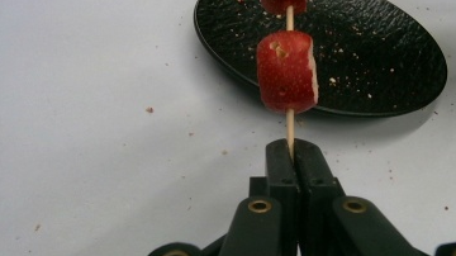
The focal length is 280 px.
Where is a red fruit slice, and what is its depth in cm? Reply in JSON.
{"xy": [285, 61], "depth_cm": 8.1}
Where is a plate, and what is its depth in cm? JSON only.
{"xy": [379, 55], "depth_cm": 23.8}
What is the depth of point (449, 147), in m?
0.19
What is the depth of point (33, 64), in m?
0.18
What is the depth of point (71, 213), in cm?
12.8
